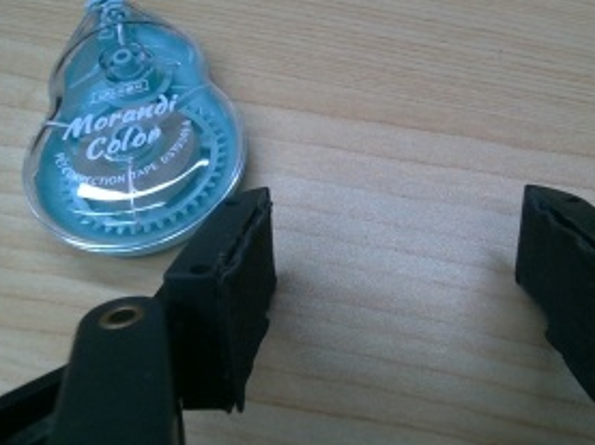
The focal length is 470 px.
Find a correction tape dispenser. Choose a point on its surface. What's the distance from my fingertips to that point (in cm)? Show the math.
Where the fingertips would meet: at (392, 214), depth ≈ 11.2 cm
Correction tape dispenser: at (136, 153), depth ≈ 10.8 cm
Forward = object depth − fingertip depth = 10.8 − 11.2 = -0.4 cm
Right of the fingertips ≈ -6.0 cm
Down from the fingertips ≈ -1.4 cm
Total distance = √(forward² + right² + down²) = √((-0.4)² + (-6.0)² + (-1.4)²) = 6.2 cm
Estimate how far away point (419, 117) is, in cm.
13.4
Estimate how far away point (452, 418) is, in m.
0.094
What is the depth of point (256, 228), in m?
0.080
